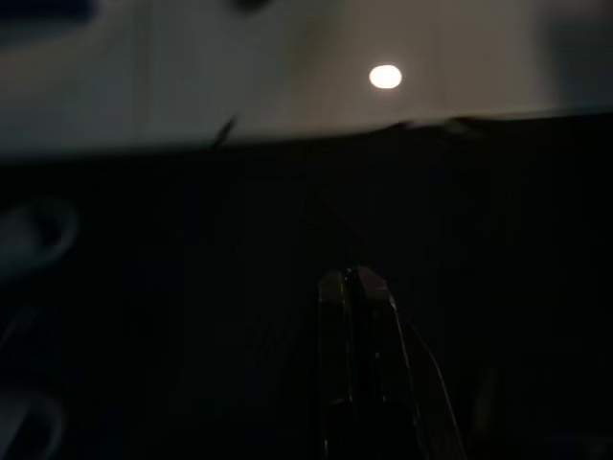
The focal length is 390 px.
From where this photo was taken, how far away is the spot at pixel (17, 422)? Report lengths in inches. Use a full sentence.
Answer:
Measured from the camera, the spot at pixel (17, 422) is 22.4 in away.
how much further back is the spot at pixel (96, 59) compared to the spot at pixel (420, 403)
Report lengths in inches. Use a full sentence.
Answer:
Relative to the spot at pixel (420, 403), the spot at pixel (96, 59) is further back by 29.7 in.
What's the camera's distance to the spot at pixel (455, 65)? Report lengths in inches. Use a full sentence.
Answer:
The spot at pixel (455, 65) has a depth from the camera of 31.8 in.
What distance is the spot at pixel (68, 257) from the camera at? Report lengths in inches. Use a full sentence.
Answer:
The depth at the spot at pixel (68, 257) is 26.0 in.
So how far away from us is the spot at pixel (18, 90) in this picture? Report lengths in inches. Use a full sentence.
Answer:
From where the picture was taken, the spot at pixel (18, 90) is about 31.6 in away.
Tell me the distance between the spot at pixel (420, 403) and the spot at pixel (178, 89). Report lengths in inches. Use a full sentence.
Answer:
distance from the spot at pixel (420, 403) to the spot at pixel (178, 89) is roughly 33.5 in
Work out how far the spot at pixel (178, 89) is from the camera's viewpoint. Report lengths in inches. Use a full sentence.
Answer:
From the lens, the spot at pixel (178, 89) is about 31.6 in away.
